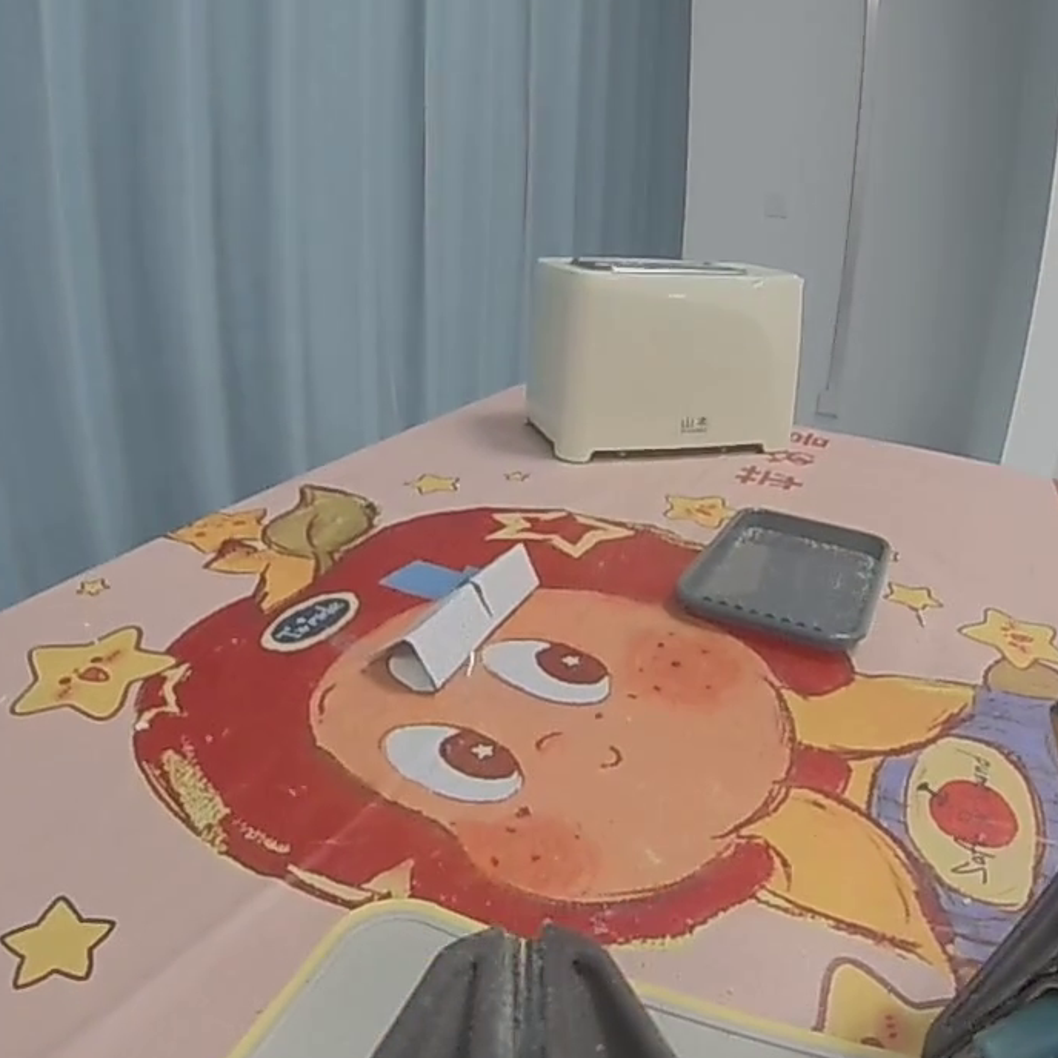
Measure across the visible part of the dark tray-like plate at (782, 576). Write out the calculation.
Physical size: about 11.2 cm
Edges: (697, 556), (880, 600)
Size in the image = sqrt((880 - 697)^2 + (600 - 556)^2) = 188 px
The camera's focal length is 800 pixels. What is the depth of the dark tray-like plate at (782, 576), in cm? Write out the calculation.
Depth = focal length * physical size / size in the image = 800 * 11.2 / 188 = 47.7 cm
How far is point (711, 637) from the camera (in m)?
0.410
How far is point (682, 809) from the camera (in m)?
0.294
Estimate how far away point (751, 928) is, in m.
0.241
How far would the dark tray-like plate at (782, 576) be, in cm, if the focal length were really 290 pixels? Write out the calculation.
Depth = focal length * physical size / size in the image = 290 * 11.2 / 188 = 17.3 cm
